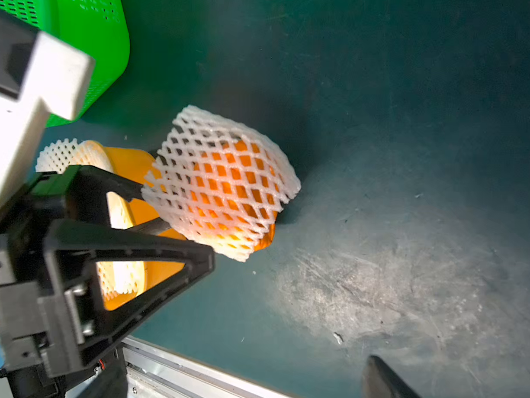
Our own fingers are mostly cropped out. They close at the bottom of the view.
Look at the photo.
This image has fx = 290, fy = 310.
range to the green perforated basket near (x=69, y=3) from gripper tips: 32.2 centimetres
